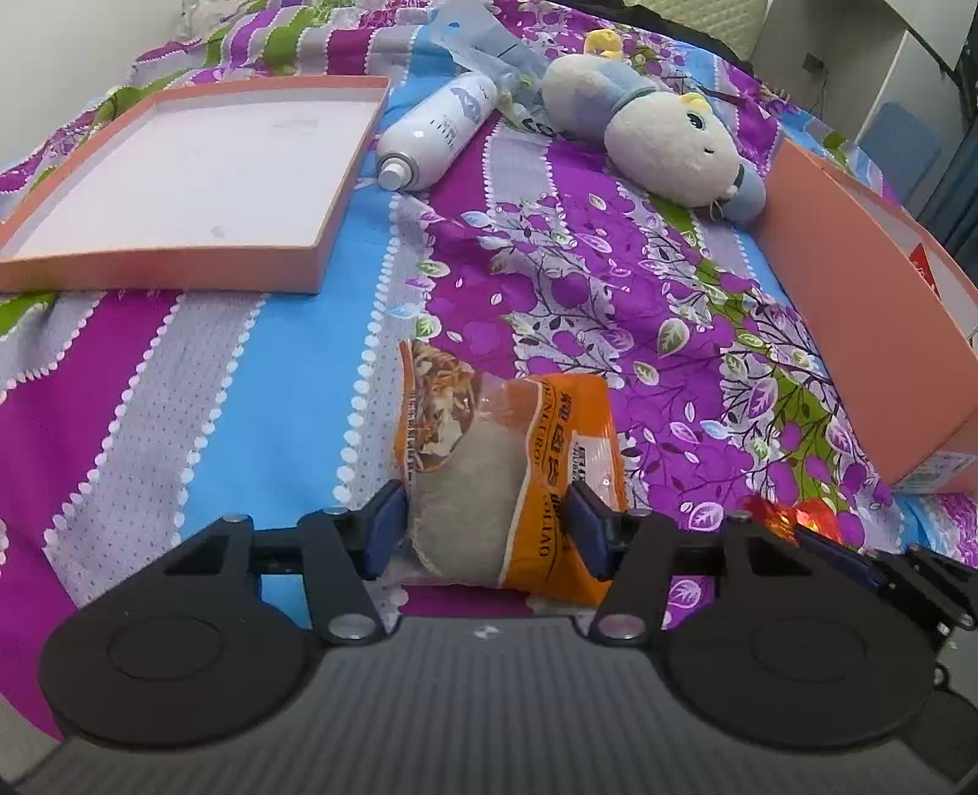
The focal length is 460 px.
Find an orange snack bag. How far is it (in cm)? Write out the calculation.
Pixel: (487, 451)
Endpoints: (484, 585), (521, 379)
Size in the image = √((521 - 484)² + (585 - 379)²) = 209 px
Actual size ≈ 7.1 cm
Depth = focal length · actual size / size in the image = 460 · 7.1 / 209 = 15.6 cm
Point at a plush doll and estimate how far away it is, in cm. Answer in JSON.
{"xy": [667, 142], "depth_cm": 34.0}
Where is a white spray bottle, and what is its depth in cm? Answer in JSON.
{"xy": [419, 147], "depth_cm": 29.8}
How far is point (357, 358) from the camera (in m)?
0.21
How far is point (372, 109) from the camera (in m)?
0.42
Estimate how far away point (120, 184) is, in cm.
28.3
